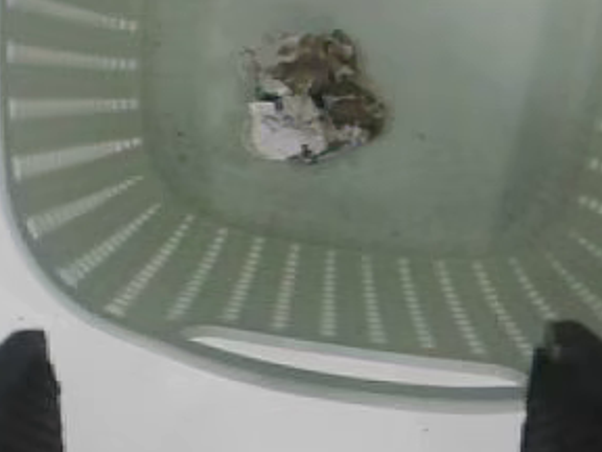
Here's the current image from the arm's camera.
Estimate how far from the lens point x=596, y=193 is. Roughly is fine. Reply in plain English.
Point x=596, y=193 sits about 27 centimeters away.
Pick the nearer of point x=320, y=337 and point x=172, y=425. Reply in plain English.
Closer: point x=320, y=337
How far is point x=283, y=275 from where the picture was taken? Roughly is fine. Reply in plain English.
It's roughly 25 centimeters from the lens.
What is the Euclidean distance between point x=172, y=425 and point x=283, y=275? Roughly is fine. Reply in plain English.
It's about 7 centimeters.
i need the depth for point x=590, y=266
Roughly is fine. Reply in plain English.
I'd estimate 26 centimeters.
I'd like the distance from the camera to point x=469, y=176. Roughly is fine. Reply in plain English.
Estimated at 29 centimeters.
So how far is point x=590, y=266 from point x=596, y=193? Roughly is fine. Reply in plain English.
Best guess: 3 centimeters.
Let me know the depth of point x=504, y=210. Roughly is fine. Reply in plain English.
Looks like 29 centimeters.
